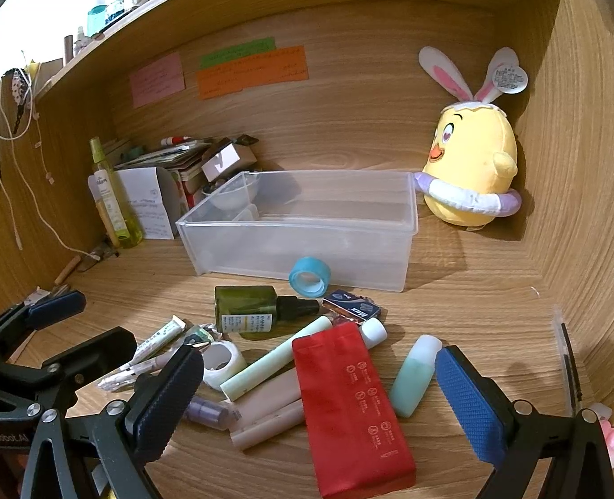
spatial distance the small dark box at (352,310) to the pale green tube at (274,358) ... 7.8 cm
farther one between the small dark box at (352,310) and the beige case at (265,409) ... the small dark box
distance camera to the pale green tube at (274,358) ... 19.9 cm
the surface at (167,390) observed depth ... 7.2 cm
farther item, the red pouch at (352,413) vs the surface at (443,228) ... the surface at (443,228)
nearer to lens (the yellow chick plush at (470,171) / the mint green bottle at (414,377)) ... the mint green bottle
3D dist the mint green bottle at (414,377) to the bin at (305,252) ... 15.2 cm
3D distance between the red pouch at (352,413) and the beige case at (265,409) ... 6.4 cm
